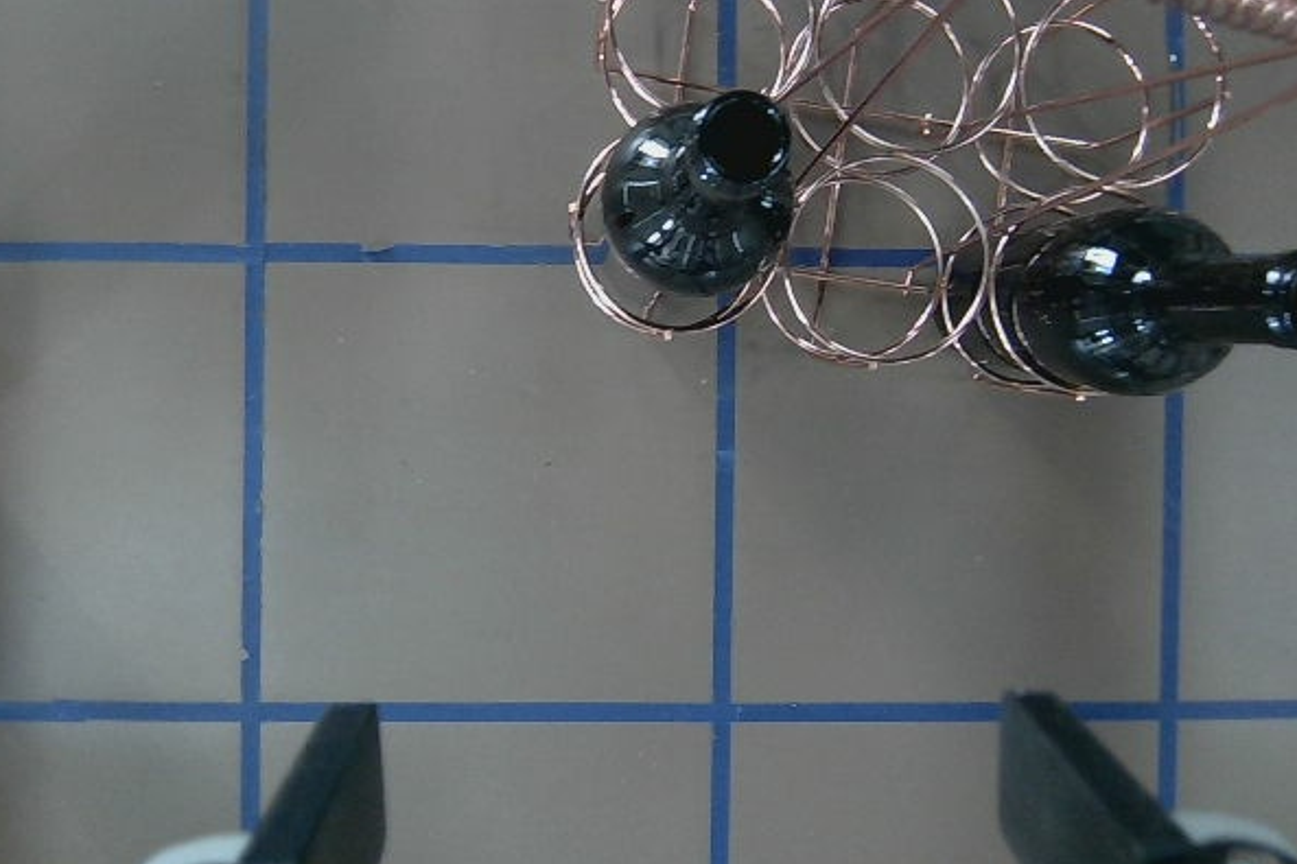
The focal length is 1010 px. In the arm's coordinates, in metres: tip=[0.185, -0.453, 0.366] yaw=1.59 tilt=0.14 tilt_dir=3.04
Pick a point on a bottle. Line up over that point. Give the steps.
Bottle: pixel (718, 171)
Where the gripper would land: (624, 489)
Gap right in the image ≈ 0.021 m
Gap up in the image ≈ 0.111 m
Image right, in the arm's axes = (cos(yaw), sin(yaw)) = (cos(1.59), sin(1.59)) = (-0.019, 1.000)
Image up, in the arm's axes = (-sin(yaw), cos(yaw)) = (-1.000, -0.019)
Move = gap right * image right + gap up * image up = 0.021 * (-0.019, 1.000) + 0.111 * (-1.000, -0.019) = (-0.111, 0.019) m
New position = tip + move = (0.185, -0.453) + (-0.111, 0.019) = (0.074, -0.434) m
Distance to move = sqrt((-0.111)^2 + 0.019^2) = 0.113 m
Already lined up (within 0.02 m)? 0.113 >= 0.02, so no
